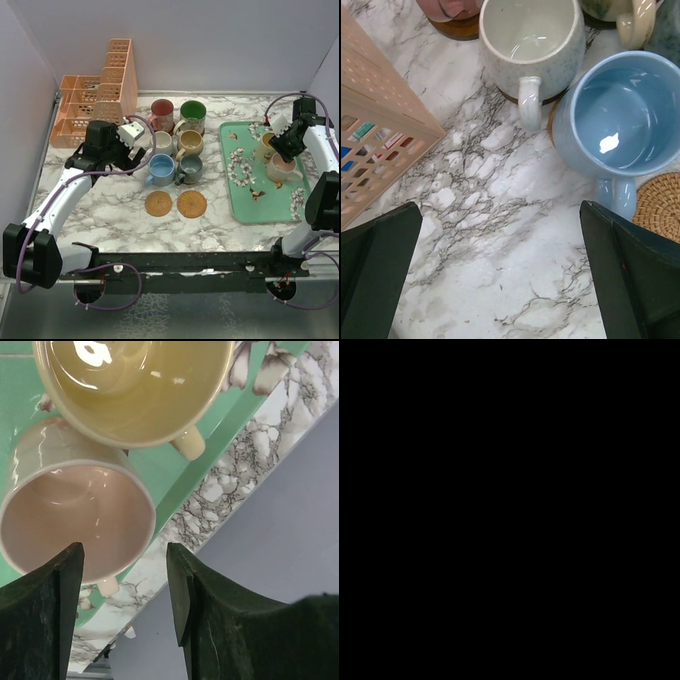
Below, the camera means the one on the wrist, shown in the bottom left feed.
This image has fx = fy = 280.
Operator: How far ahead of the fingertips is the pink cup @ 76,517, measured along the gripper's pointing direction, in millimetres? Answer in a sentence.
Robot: Only counting the approach direction, the pink cup @ 76,517 is forward of the fingertip plane by 61 millimetres.
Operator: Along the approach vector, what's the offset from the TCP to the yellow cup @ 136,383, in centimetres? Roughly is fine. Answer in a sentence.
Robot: The yellow cup @ 136,383 lies ahead of the gripper tips, along the gripper axis, by 10 centimetres.
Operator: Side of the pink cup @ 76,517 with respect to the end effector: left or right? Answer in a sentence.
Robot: The lateral correction needed for the pink cup @ 76,517 is to the left.
